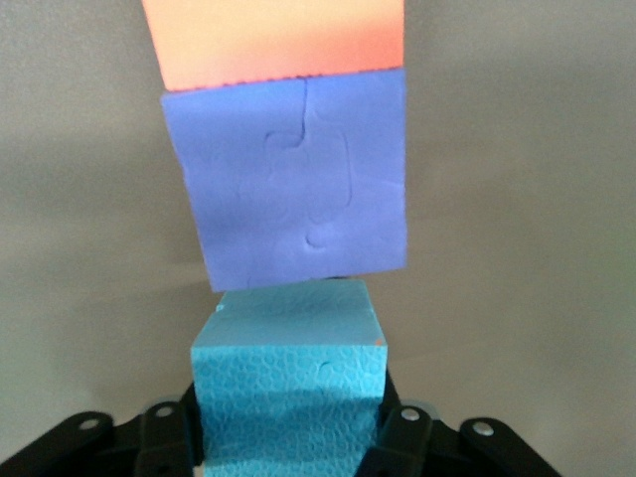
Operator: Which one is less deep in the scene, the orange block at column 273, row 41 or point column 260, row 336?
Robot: The orange block at column 273, row 41
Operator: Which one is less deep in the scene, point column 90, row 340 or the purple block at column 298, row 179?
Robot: The purple block at column 298, row 179
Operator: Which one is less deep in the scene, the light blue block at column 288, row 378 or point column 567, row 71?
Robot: The light blue block at column 288, row 378
